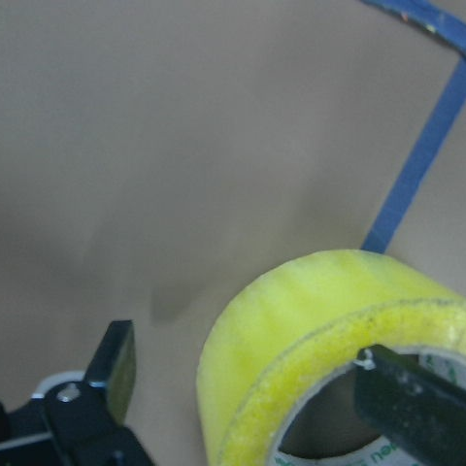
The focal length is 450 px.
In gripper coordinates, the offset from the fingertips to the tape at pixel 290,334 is 1.1 cm to the right, 1.4 cm up and 2.5 cm back.
